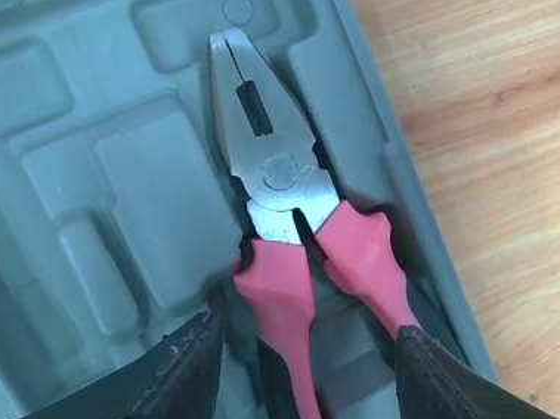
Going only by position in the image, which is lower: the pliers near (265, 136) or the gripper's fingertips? The gripper's fingertips are lower in the image.
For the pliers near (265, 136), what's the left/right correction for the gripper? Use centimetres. From here, 1.1 cm to the left.
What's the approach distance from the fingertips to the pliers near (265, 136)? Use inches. I'd say 1.5 in.
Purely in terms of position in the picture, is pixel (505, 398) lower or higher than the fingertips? Pixel (505, 398) is lower in the picture.
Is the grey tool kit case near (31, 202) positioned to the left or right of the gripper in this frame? Left, that's it.
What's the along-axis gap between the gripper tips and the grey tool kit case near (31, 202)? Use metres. About 0.020 m, forward only.
